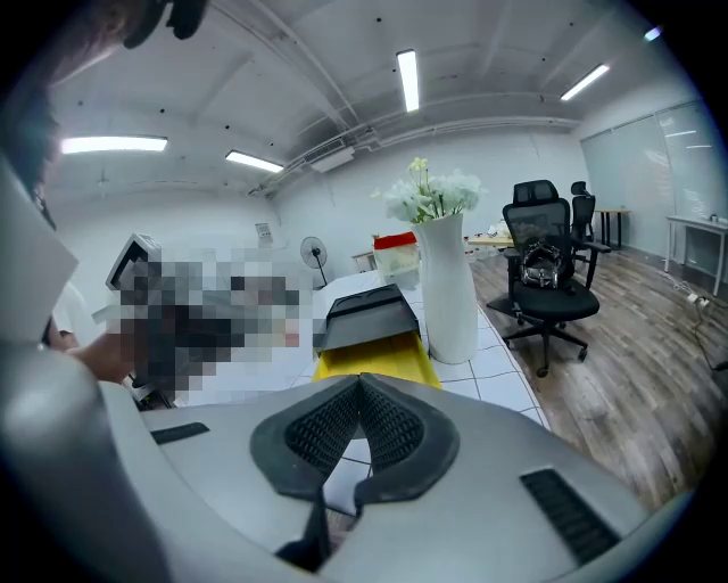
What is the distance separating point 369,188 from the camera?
140.77 inches

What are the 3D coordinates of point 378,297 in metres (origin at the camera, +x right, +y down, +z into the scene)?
(0.042, 0.026, 0.475)

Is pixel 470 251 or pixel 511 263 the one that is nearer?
pixel 511 263

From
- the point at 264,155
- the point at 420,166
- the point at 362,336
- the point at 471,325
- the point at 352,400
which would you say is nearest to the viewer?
the point at 352,400

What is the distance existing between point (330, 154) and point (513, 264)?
3.793m

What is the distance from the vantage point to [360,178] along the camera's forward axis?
3.563 meters

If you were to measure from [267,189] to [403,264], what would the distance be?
5102 millimetres

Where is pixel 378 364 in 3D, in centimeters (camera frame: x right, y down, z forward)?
(2.9, 15.1, 32.1)

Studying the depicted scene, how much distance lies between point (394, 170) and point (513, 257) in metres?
3.494

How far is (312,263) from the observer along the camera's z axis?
387.8 cm

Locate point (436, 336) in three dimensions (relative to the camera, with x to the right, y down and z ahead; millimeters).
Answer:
(124, 82, 274)

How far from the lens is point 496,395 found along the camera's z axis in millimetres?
181

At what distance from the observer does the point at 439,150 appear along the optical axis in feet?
9.516

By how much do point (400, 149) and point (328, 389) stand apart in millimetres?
4424

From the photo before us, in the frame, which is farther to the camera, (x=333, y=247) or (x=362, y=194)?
(x=333, y=247)

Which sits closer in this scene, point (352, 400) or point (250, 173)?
point (352, 400)

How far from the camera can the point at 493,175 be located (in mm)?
2697

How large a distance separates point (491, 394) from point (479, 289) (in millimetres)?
2386

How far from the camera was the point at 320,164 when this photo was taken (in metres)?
3.253

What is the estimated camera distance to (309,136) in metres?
2.797

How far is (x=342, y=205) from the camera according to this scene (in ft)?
12.659

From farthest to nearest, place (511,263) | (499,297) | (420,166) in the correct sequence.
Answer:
(499,297), (511,263), (420,166)

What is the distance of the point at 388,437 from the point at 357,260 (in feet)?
12.016
